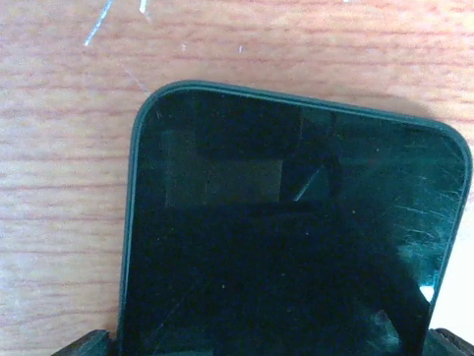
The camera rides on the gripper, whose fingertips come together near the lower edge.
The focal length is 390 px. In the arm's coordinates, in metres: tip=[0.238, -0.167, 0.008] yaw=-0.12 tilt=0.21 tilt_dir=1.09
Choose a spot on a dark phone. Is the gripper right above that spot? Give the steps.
Dark phone: at (290, 251)
Going straight down, the gripper lands at: (267, 353)
Error right in the picture ≈ 0.006 m
Error up in the picture ≈ 0.027 m
Picture right, in the arm's axes = (cos(yaw), sin(yaw)) = (cos(-0.12), sin(-0.12)) = (0.993, -0.120)
Picture up, in the arm's axes = (-sin(yaw), cos(yaw)) = (0.120, 0.993)
Move = error right × picture right + error up × picture up = 0.006 × (0.993, -0.120) + 0.027 × (0.120, 0.993) = (0.009, 0.026) m
Target = tip + move = (0.238, -0.167) + (0.009, 0.026) = (0.247, -0.141) m
Distance to move = √(0.009² + 0.026²) = 0.028 m
Lined up (within 0.02 m)? 0.028 ≥ 0.02, so no
